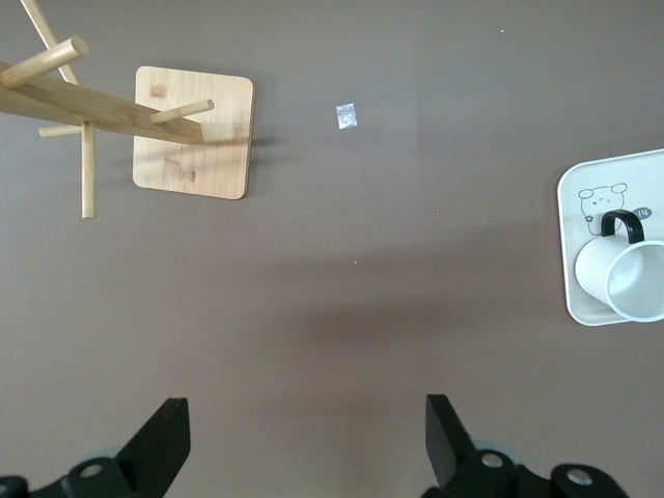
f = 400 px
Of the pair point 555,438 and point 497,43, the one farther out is point 555,438.
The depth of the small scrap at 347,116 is 52.6 cm.
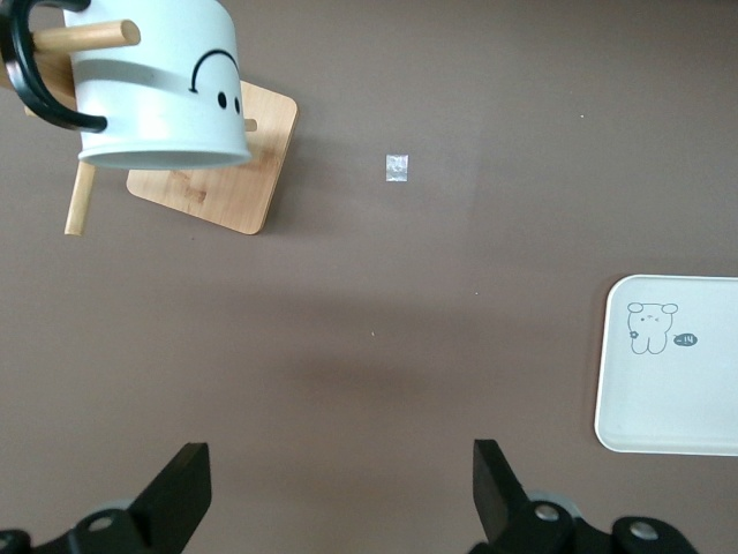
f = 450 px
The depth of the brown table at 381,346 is 53.5 cm.
